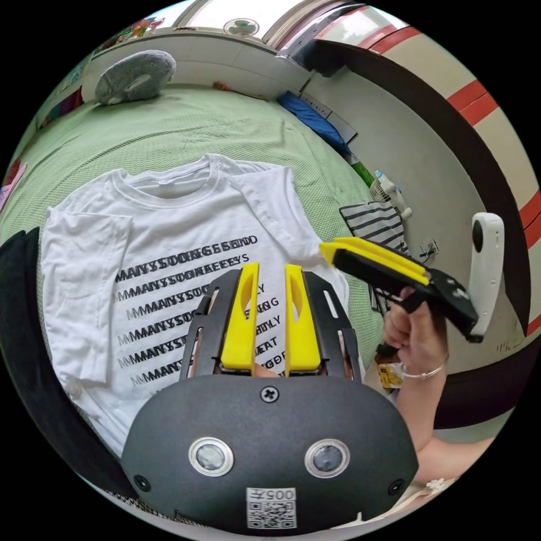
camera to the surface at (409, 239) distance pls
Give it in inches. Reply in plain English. The range from the camera to the surface at (409, 239) is 40 in.
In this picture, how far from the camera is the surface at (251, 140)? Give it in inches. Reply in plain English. Seen from the camera, the surface at (251, 140) lies at a depth of 19 in.
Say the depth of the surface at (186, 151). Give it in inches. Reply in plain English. The camera sees the surface at (186, 151) at a depth of 13 in.
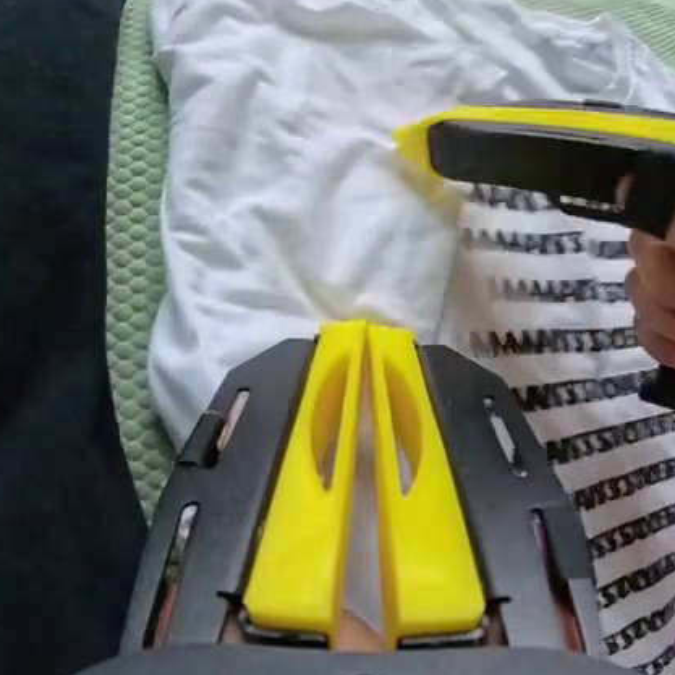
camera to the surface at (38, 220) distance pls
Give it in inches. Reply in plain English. The range from the camera to the surface at (38, 220) is 5 in.
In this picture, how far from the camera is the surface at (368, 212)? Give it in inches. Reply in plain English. Seen from the camera, the surface at (368, 212) lies at a depth of 10 in.
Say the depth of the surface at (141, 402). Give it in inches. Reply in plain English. The camera sees the surface at (141, 402) at a depth of 7 in.
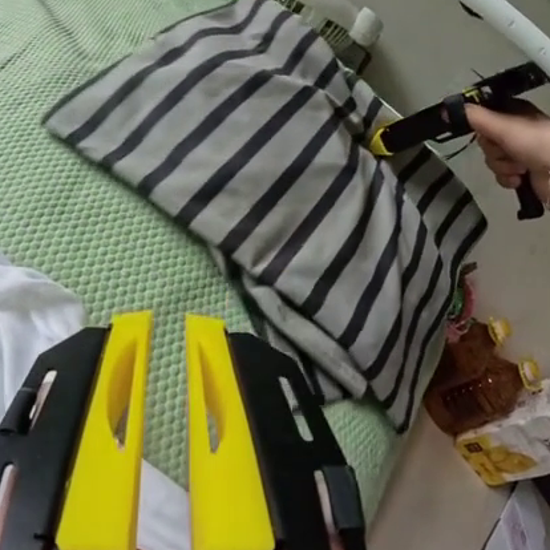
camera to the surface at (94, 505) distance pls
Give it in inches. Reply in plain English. The range from the camera to the surface at (94, 505) is 2 in.
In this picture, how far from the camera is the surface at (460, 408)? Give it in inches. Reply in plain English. Seen from the camera, the surface at (460, 408) lies at a depth of 56 in.
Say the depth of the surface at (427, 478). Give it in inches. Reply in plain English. The camera sees the surface at (427, 478) at a depth of 52 in.
